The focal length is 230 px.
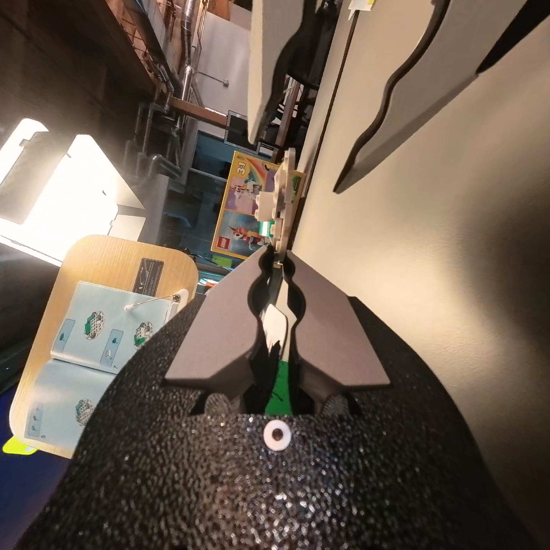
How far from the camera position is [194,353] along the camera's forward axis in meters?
0.07

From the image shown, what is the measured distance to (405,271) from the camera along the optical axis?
0.14 m

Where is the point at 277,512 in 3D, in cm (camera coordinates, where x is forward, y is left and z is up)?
(4.0, 0.0, -4.1)

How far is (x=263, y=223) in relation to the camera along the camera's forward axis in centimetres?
13.5

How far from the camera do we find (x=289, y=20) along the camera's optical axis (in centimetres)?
8.2

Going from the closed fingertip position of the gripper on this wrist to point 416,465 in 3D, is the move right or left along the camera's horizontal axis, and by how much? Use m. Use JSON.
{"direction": "right", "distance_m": 0.028}

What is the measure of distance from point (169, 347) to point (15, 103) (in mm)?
3586

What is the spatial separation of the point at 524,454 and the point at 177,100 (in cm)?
574.1

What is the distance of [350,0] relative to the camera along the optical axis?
453 millimetres

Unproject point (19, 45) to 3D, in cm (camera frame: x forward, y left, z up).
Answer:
(207.6, 230.3, 206.9)

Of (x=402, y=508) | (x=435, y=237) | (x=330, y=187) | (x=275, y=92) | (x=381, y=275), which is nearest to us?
(x=402, y=508)

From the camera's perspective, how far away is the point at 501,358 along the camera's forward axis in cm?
8.4

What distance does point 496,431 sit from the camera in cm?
8.0

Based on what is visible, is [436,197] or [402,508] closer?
[402,508]

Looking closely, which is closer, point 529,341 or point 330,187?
point 529,341

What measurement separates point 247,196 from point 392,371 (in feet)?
1.37

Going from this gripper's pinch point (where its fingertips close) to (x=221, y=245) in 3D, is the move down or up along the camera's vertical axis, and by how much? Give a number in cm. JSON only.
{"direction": "up", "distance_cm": 4.0}

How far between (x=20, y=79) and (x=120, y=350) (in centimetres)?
338.4

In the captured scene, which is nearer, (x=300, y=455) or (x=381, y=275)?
(x=300, y=455)

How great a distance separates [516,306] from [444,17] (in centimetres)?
9.9

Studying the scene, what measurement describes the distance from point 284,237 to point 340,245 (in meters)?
0.14

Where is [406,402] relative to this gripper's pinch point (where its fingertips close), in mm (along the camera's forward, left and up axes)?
(-92, -34, -48)

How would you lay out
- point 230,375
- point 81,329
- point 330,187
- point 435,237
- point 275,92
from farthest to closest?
point 81,329
point 330,187
point 435,237
point 275,92
point 230,375

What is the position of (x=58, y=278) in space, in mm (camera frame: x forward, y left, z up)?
(389, 364, -6)

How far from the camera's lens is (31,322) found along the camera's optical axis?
9.832 ft

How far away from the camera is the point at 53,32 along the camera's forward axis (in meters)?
2.64

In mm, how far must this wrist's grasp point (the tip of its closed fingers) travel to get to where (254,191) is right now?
320
